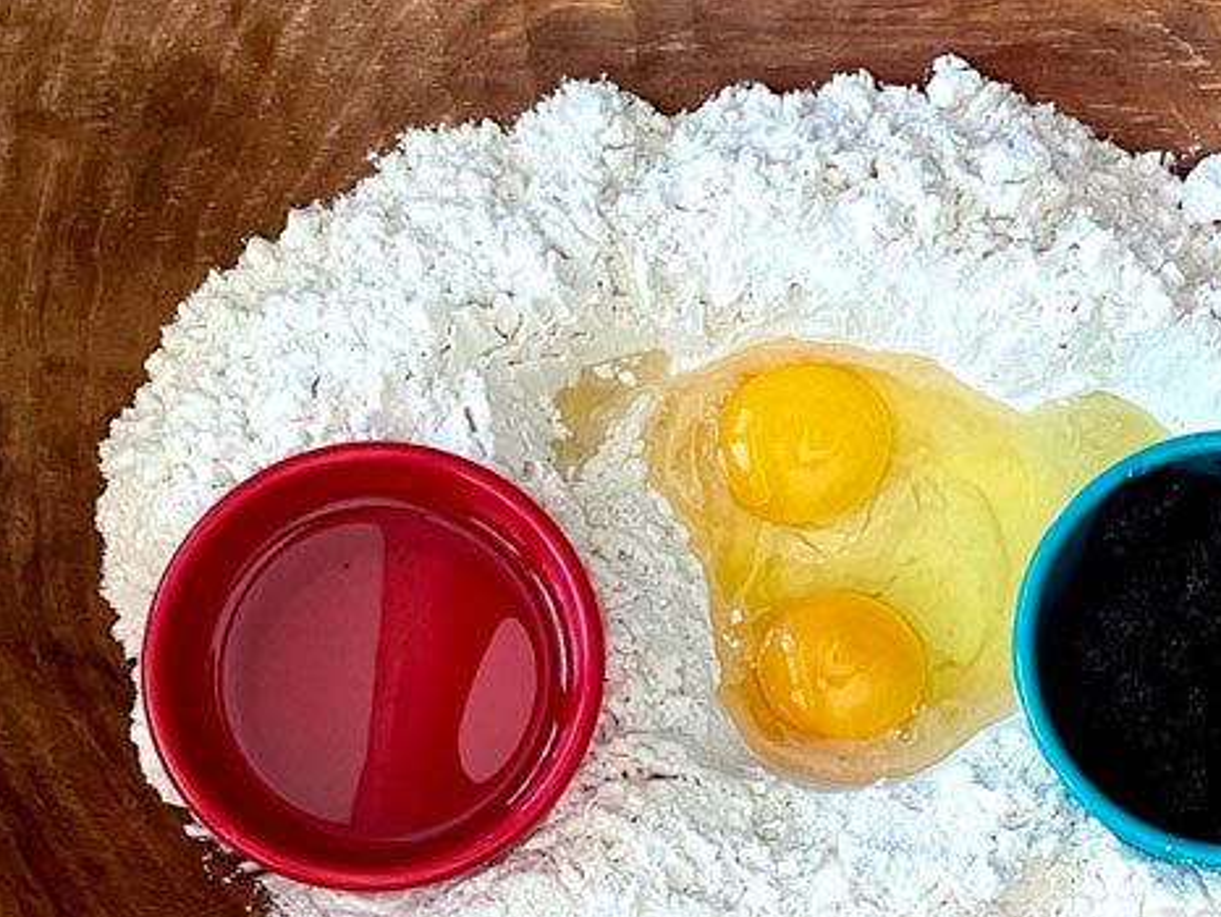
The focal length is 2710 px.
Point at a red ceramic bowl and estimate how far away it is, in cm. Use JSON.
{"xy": [370, 666], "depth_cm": 59.7}
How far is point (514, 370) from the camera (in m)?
0.596
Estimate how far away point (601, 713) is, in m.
0.591
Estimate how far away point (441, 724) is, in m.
0.598
